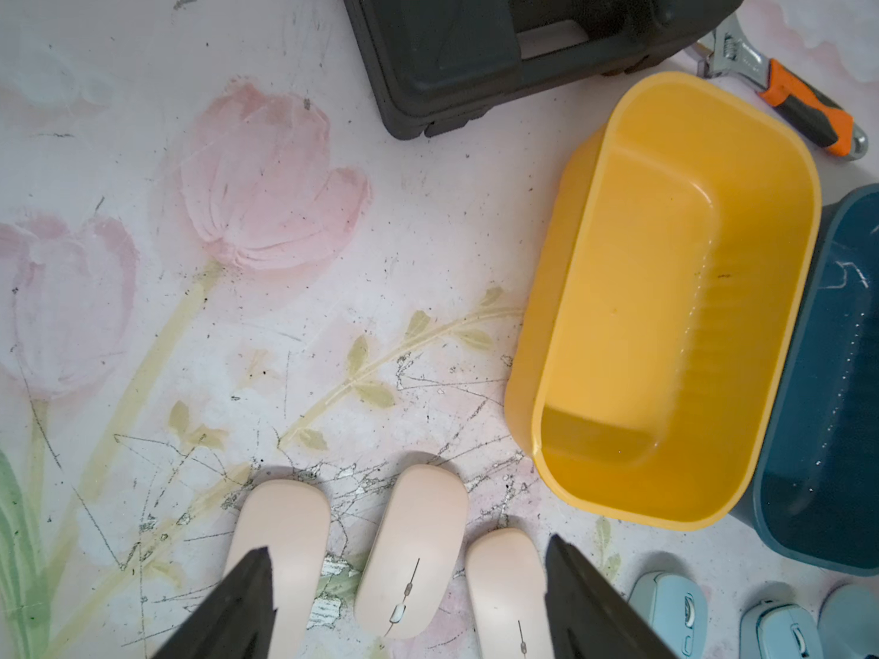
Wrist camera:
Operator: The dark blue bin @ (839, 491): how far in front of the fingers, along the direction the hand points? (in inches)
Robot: Approximately 7.1 inches.
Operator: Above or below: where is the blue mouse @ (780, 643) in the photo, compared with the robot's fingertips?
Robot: In the photo, the blue mouse @ (780, 643) is below the robot's fingertips.
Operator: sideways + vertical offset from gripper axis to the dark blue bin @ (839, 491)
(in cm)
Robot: Move the gripper 35.5 centimetres right and 16.2 centimetres down.
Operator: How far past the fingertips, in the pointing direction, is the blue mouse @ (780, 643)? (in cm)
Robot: Close to 12.4 centimetres.
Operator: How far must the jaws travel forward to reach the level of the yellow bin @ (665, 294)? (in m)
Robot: The yellow bin @ (665, 294): 0.226 metres.
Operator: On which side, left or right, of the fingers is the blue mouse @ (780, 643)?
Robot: I'd say right.
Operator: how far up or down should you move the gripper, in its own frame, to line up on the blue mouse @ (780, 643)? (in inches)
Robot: The TCP, moving up or down in the gripper's frame to center on the blue mouse @ (780, 643), needs to go 10.3 inches down.
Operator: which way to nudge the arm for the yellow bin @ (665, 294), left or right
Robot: right
